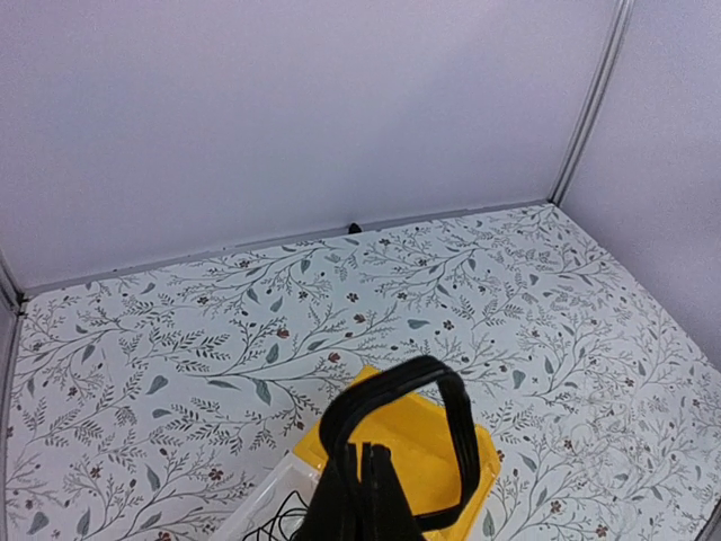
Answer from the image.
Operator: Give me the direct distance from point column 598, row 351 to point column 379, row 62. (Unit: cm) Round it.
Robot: 56 cm
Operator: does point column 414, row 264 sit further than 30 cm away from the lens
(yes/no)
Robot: yes
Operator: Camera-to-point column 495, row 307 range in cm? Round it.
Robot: 57 cm
